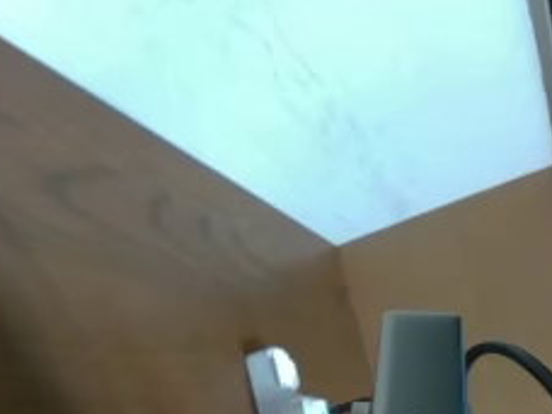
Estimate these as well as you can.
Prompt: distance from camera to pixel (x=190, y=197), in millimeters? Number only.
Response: 798

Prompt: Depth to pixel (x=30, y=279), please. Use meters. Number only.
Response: 0.518

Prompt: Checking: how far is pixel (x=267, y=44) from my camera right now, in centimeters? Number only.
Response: 69.0

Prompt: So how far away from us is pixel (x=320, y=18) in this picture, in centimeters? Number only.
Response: 67.1

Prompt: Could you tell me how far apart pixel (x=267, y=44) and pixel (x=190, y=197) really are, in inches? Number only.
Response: 7.2

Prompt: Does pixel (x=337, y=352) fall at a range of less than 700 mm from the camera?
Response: no

